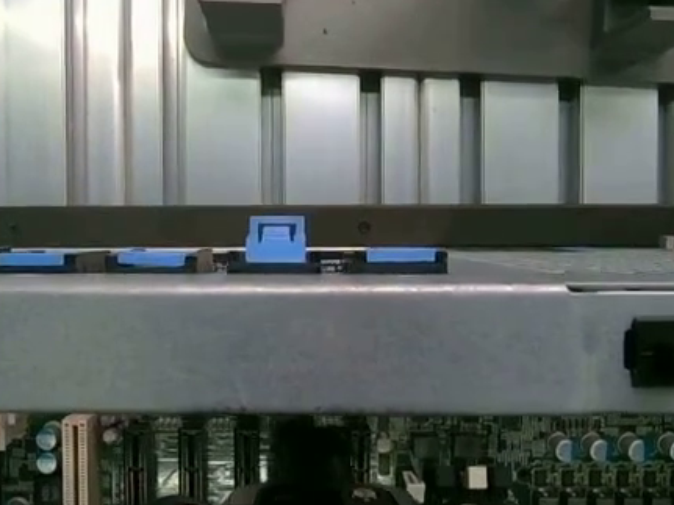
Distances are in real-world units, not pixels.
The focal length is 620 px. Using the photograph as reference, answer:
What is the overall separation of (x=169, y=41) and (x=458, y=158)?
0.411 ft

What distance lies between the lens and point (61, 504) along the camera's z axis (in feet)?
0.727

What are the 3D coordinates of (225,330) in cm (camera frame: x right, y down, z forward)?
(-1.4, 1.0, 7.8)

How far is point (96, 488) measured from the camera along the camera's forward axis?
221 millimetres

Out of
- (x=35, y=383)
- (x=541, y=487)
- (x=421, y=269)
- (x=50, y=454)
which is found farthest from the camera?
(x=541, y=487)

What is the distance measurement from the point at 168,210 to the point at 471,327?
0.171 metres

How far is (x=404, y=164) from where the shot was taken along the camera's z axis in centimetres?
25.1

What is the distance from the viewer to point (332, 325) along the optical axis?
3.12 inches

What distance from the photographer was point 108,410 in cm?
7.8

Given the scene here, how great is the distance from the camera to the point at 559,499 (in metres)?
0.237

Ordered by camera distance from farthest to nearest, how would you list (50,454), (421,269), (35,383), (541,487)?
(541,487)
(50,454)
(421,269)
(35,383)

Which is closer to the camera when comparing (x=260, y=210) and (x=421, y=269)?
(x=421, y=269)

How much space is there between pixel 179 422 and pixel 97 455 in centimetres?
3.2

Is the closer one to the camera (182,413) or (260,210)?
(182,413)

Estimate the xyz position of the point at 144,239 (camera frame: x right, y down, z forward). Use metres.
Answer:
(-0.073, -0.005, 0.228)

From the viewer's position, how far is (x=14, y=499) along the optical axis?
22.1 cm

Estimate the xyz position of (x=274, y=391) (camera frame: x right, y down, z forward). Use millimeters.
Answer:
(-8, 18, 79)

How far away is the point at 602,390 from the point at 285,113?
0.615ft

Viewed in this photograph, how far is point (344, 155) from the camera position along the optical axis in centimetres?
24.9

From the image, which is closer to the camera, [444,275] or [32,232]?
[444,275]

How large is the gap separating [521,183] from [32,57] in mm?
203

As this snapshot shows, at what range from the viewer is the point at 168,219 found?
229 millimetres

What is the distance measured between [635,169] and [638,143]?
1.1 cm
